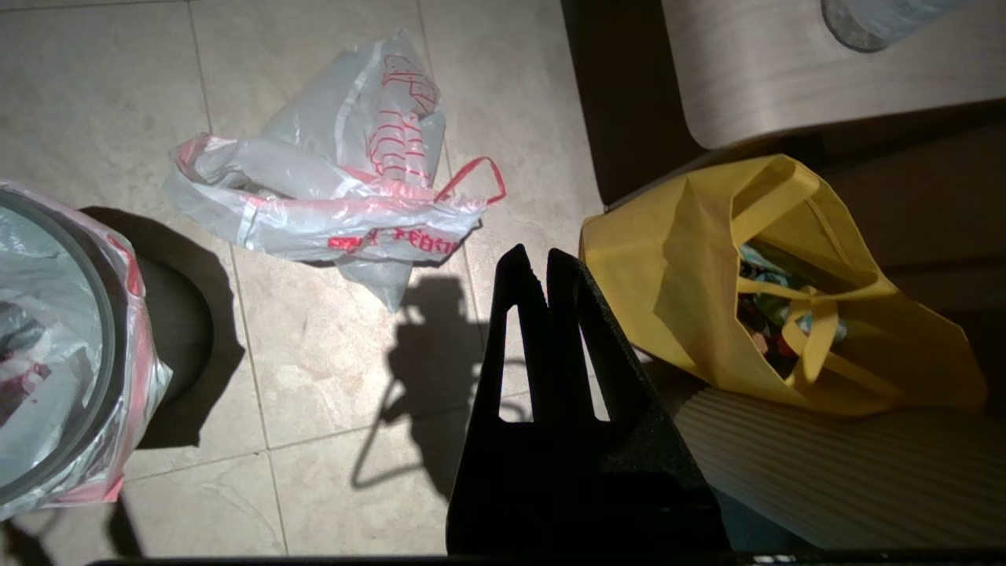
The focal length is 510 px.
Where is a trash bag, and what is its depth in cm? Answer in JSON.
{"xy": [312, 193], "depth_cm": 49.0}
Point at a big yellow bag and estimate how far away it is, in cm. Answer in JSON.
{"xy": [658, 248], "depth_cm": 57.8}
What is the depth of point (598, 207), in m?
0.77
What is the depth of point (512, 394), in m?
0.74
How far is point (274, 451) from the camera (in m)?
0.67
